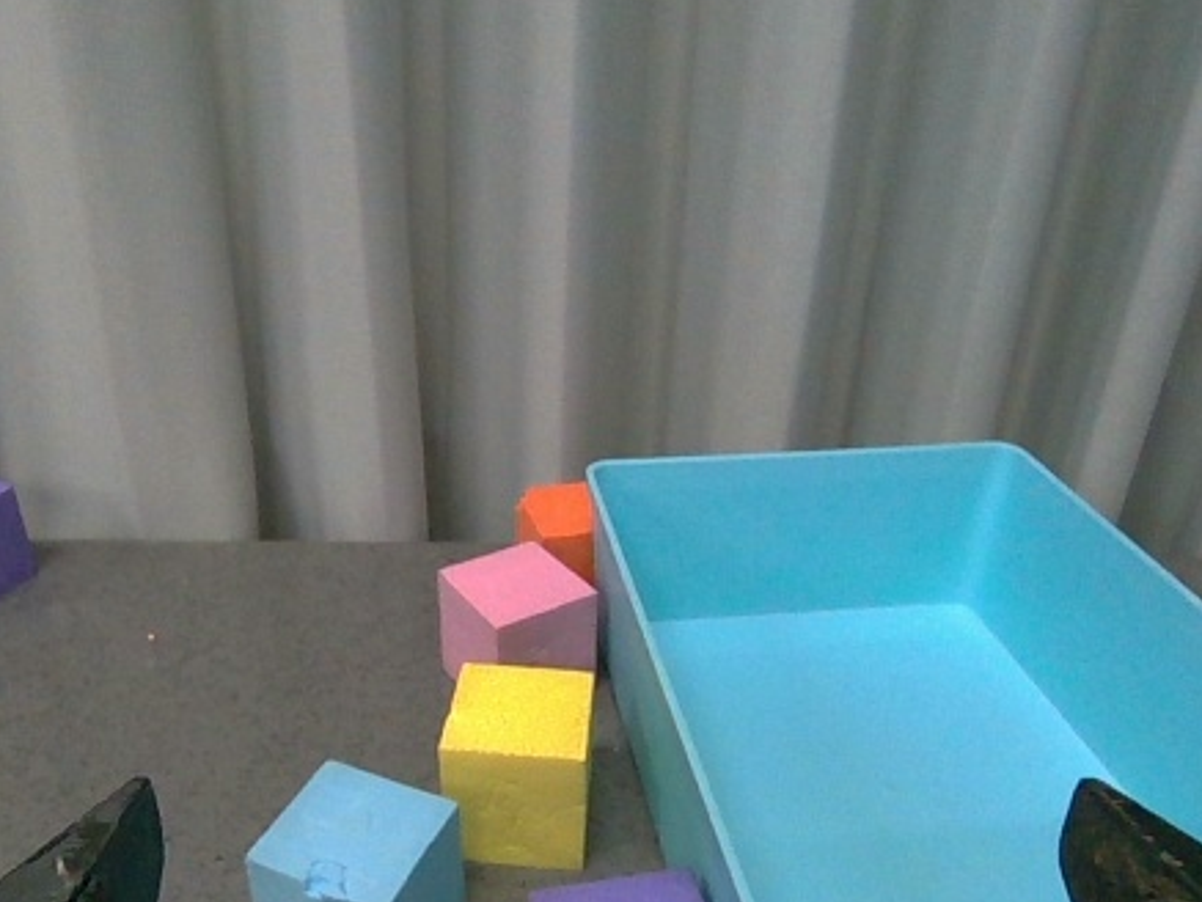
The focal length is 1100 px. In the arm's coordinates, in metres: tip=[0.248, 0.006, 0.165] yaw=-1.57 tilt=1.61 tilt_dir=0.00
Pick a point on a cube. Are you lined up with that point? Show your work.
Cube: pixel (356, 867)
Going straight down, the gripper lands: below the image
Offset right in the image ≈ -0.067 m
Offset up in the image ≈ 0.221 m
Image right, in the arm's axes = (cos(yaw), sin(yaw)) = (cos(-1.57), sin(-1.57)) = (0.001, -1.000)
Image up, in the arm's axes = (-sin(yaw), cos(yaw)) = (1.000, 0.001)
Move = offset right × image right + offset up × image up = -0.067 × (0.001, -1.000) + 0.221 × (1.000, 0.001) = (0.221, 0.067) m
Target = tip + move = (0.248, 0.006) + (0.221, 0.067) = (0.469, 0.073) m
Distance to move = √(0.221² + 0.067²) = 0.231 m
Lined up (within 0.02 m)? 0.231 ≥ 0.02, so no
